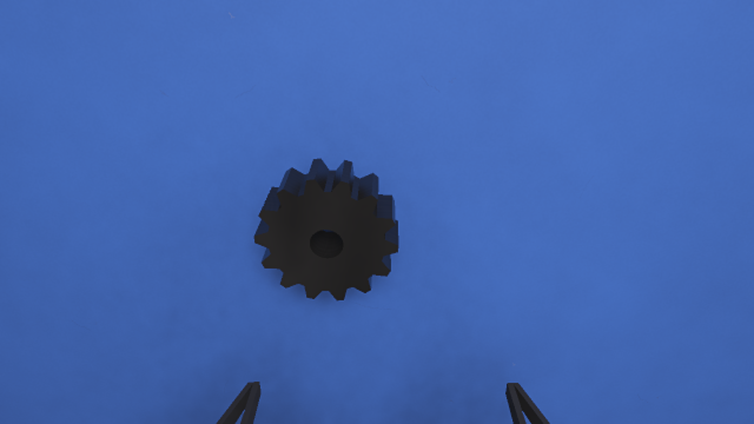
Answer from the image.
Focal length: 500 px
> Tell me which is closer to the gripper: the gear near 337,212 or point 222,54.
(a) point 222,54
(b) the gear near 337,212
b
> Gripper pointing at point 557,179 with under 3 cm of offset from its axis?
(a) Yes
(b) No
b
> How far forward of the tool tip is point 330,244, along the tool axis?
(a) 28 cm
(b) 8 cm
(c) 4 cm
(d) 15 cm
c
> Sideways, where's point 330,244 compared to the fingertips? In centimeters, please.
2 cm left.
